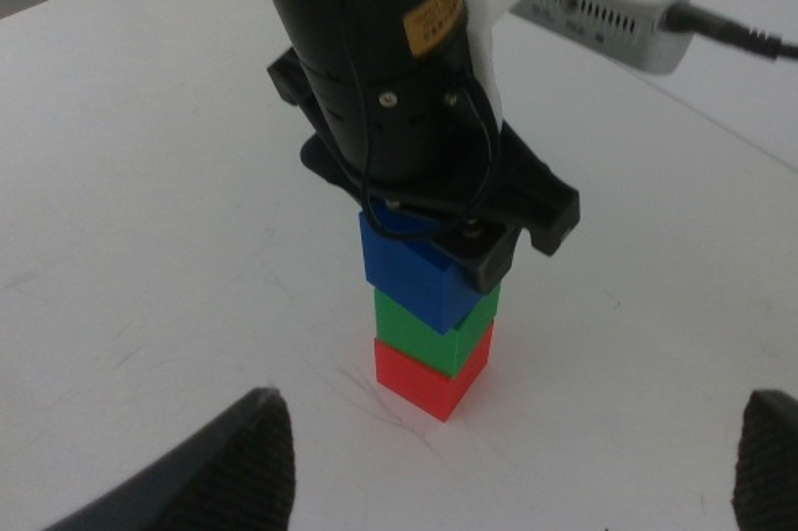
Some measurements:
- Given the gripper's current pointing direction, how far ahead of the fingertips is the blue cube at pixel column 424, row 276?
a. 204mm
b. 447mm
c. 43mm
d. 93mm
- a
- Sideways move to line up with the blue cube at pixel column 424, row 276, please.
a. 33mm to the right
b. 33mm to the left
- b
